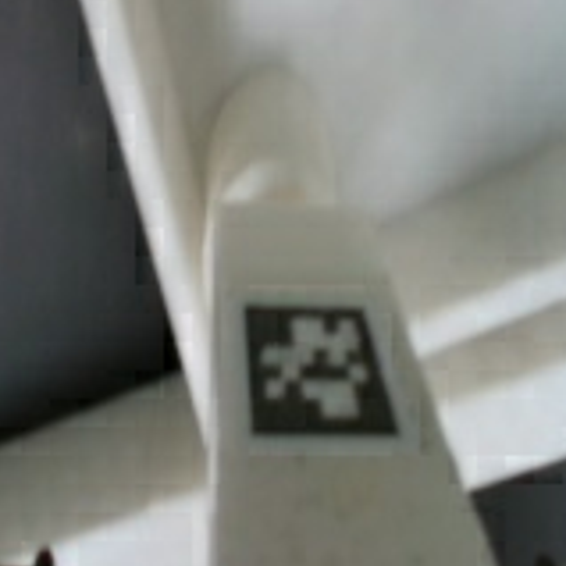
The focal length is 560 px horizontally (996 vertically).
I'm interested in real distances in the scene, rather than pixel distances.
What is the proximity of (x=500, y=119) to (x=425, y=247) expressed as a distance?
27 millimetres

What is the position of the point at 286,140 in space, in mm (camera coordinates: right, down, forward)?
(1, -18, 126)

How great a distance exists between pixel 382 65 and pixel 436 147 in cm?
2.1

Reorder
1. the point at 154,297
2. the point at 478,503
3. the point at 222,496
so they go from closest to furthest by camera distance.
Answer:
the point at 222,496, the point at 154,297, the point at 478,503

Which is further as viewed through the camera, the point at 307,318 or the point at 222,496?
the point at 307,318

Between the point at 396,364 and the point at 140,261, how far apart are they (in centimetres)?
10.0

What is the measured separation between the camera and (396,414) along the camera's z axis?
77 millimetres

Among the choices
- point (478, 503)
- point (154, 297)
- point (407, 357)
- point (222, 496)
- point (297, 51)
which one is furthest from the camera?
point (478, 503)

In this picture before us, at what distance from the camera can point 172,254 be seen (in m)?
0.125

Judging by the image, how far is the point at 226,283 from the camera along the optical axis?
93 millimetres

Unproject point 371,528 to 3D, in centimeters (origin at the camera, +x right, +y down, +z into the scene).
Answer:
(1.0, 1.6, 6.4)

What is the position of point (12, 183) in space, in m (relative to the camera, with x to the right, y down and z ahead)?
(-0.075, -0.016, 0.153)

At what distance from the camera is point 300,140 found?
0.422 ft

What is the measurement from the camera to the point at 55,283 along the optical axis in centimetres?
16.5

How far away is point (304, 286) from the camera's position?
95mm

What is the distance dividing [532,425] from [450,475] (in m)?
0.094

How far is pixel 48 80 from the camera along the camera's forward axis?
5.65 inches

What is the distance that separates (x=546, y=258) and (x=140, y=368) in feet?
0.385

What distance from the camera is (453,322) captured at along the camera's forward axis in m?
0.139

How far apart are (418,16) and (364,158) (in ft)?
0.079

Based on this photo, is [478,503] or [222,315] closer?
[222,315]

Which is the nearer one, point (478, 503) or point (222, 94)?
point (222, 94)

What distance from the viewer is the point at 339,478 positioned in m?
0.069
